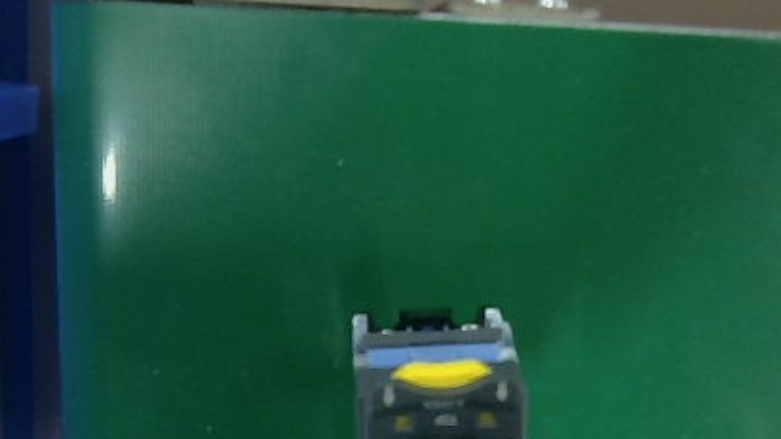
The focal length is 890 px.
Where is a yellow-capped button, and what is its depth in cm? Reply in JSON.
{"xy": [441, 377], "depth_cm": 15.6}
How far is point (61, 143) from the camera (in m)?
0.20
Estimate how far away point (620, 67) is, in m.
0.19
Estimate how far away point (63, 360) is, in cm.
21.0
